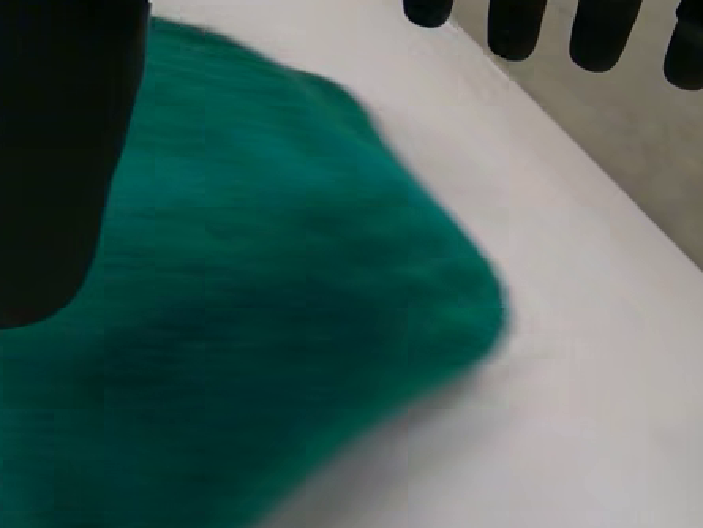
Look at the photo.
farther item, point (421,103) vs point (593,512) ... point (421,103)
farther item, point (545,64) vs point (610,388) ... point (545,64)
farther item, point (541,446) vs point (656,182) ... point (656,182)
